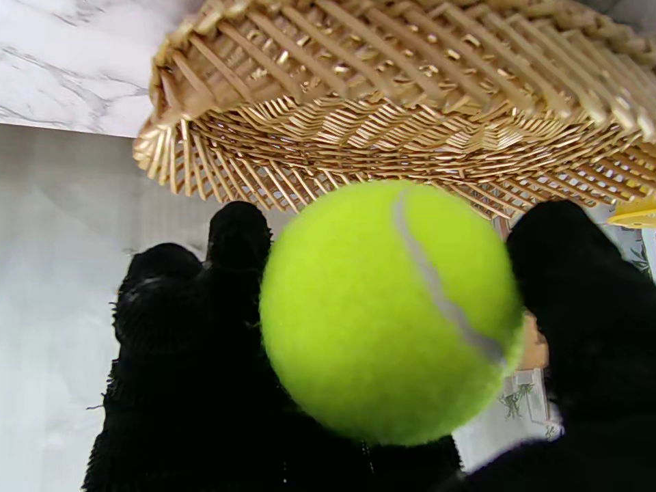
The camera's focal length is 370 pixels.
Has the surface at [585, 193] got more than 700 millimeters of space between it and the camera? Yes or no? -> No
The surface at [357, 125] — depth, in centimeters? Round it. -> Around 28 centimeters.
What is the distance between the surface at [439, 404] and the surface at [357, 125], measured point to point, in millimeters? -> It's about 233 millimeters.
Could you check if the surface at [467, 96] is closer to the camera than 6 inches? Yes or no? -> Yes
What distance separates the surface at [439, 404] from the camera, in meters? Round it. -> I'd estimate 0.08 meters.
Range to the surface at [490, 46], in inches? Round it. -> Close to 5 inches.
